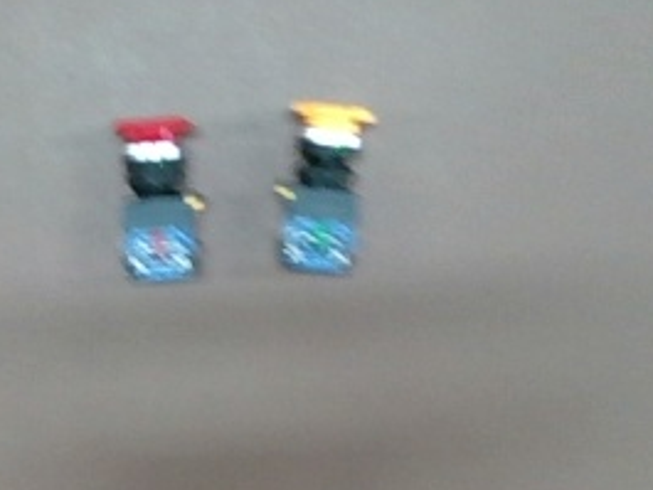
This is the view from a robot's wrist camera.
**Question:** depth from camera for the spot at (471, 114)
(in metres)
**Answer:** 0.501m

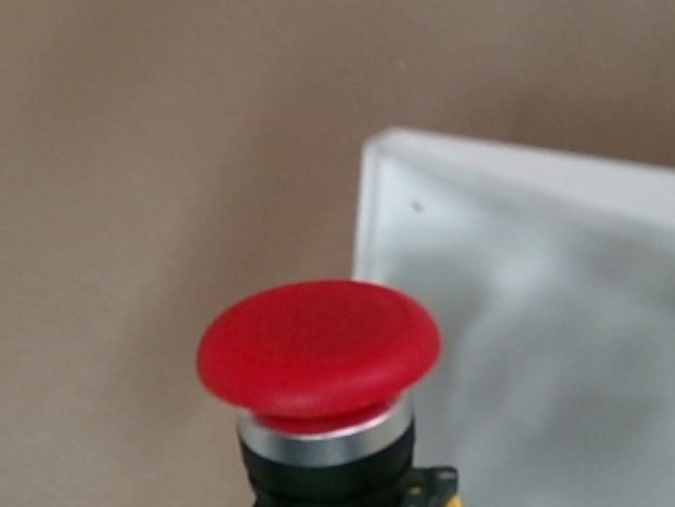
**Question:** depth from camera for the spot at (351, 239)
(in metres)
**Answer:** 0.354m

